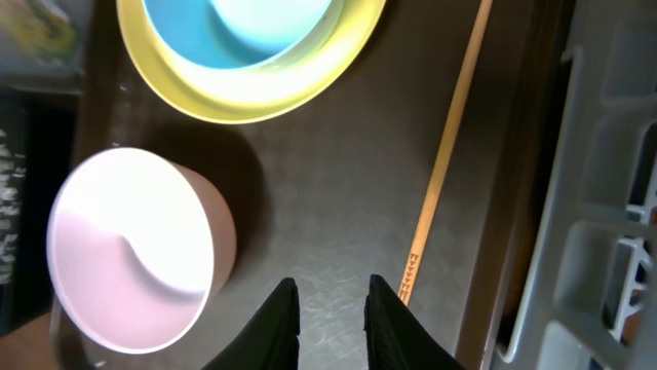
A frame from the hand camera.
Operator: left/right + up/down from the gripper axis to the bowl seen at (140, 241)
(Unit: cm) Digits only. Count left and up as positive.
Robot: (+13.7, -6.8)
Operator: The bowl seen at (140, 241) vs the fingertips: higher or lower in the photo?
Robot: higher
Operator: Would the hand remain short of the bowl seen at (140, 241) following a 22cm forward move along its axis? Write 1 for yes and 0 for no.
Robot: 0
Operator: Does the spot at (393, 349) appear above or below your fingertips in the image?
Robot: below
